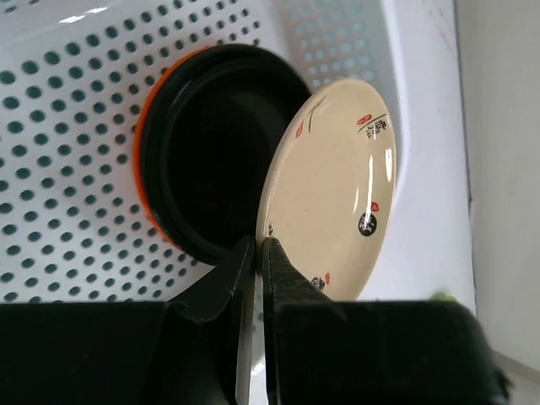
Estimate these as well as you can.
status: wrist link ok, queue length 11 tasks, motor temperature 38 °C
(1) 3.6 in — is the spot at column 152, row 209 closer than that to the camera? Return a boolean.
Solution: false
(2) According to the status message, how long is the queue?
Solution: 11 tasks
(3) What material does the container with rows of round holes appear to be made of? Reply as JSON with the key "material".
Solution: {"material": "plastic"}
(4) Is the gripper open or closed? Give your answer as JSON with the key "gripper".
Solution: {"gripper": "closed"}
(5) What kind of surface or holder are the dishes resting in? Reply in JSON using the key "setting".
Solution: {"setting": "white perforated basket"}
